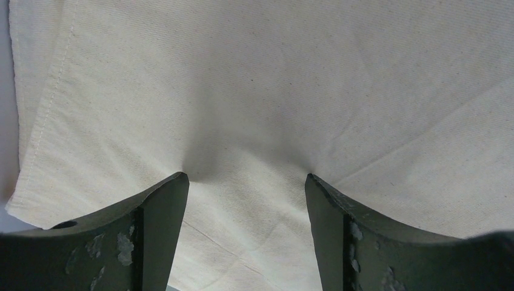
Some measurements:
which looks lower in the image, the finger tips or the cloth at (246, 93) The finger tips
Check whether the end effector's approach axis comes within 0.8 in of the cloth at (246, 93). No
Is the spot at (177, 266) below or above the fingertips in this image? Below
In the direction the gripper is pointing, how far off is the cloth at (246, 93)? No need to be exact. 0.02 m
